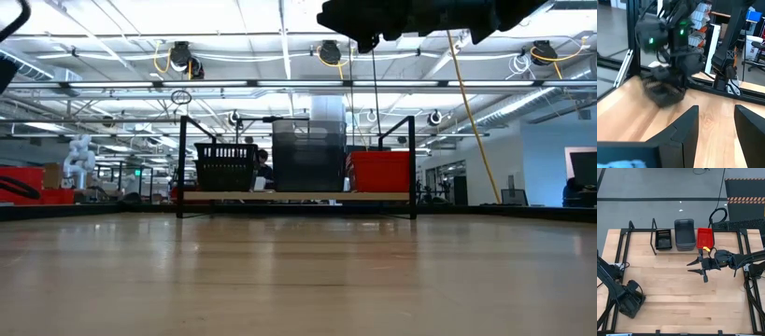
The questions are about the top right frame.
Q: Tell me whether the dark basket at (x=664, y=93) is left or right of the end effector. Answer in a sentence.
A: To grasp the dark basket at (x=664, y=93), the jaws have to slide left.
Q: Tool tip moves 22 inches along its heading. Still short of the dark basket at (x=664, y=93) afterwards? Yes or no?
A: no
